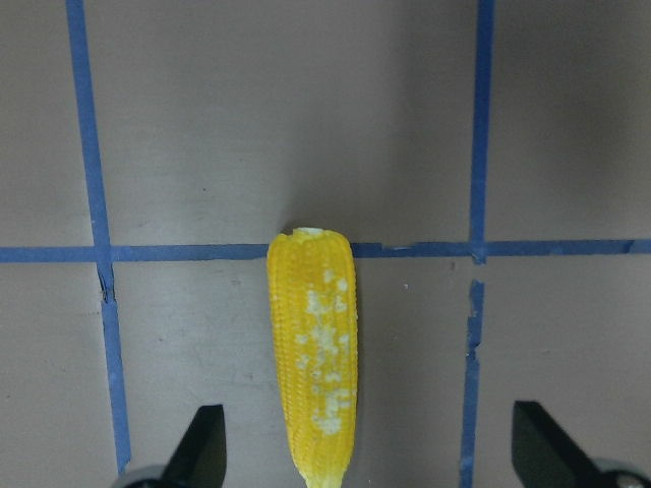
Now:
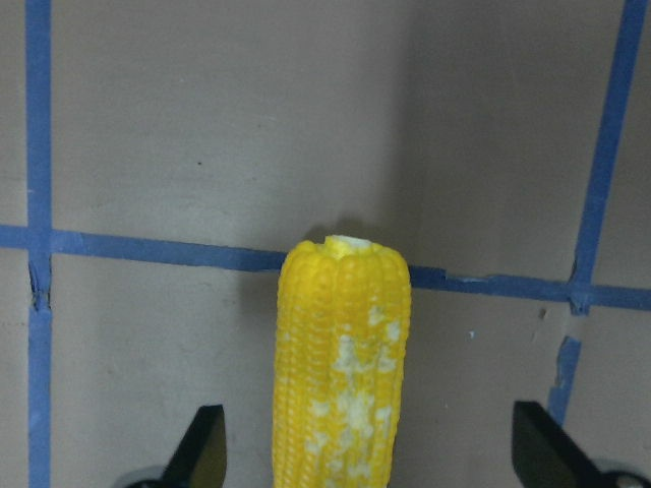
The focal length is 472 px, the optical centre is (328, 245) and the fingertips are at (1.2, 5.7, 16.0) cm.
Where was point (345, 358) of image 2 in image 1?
[313, 305]
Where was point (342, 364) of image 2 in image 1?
[311, 309]
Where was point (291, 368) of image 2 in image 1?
[281, 317]
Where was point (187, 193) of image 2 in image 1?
[198, 211]
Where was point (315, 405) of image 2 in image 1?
[298, 337]
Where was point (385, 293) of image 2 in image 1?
[332, 261]
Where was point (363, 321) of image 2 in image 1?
[321, 280]
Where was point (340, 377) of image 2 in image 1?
[311, 318]
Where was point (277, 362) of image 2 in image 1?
[272, 315]
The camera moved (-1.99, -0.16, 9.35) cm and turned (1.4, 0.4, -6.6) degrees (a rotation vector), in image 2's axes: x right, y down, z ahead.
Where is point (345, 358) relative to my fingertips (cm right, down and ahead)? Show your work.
Match in image 1: (313, 305)
Lens distortion: small
Corrected for the turn = (313, 305) rotated by (-1.4, -0.4, 6.6) degrees = (302, 314)
Parallax in y = 314 − 358 = -44 px
Pixels from centre = 314 − 245 = 69 px
Depth = (focal length × move down − pixels from centre × move ahead) ÷ parallax = (472 × (-0.16) − 69 × 9.35) ÷ (-44) = (-75.52 − 645.15) ÷ (-44) = -720.67 ÷ (-44) = 16.4 cm
Right of the camera = (x − centre x) × depth ÷ focal length = (345 − 328) × 16.4 ÷ 472 = 0.6 cm
Down from the camera = (y − centre y) × depth ÷ focal length = (358 − 245) × 16.4 ÷ 472 = 3.9 cm
Offset = (right, down, depth) − fingertips = (0.6, 3.9, 16.4) − (1.2, 5.7, 16.0) = (-0.6, -1.8, 0.4) cm
Would the fingertips close on that exact spot? maybe
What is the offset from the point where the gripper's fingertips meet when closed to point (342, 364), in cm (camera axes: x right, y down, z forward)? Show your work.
Match in image 1: (311, 309)
Lens distortion: small
Corrected for the turn = (311, 309) rotated by (-1.4, -0.4, 6.6) degrees = (300, 318)
Parallax in y = 318 − 364 = -46 px
Pixels from centre = 318 − 245 = 73 px
Depth = (focal length × move down − pixels from centre × move ahead) ÷ parallax = (472 × (-0.16) − 73 × 9.35) ÷ (-46) = (-75.52 − 682.55) ÷ (-46) = -758.07 ÷ (-46) = 16.5 cm
Right of the camera = (x − centre x) × depth ÷ focal length = (342 − 328) × 16.5 ÷ 472 = 0.5 cm
Down from the camera = (y − centre y) × depth ÷ focal length = (364 − 245) × 16.5 ÷ 472 = 4.2 cm
Offset = (right, down, depth) − fingertips = (0.5, 4.2, 16.5) − (1.2, 5.7, 16.0) = (-0.7, -1.5, 0.5) cm
Would the fingertips close on that exact spot? maybe
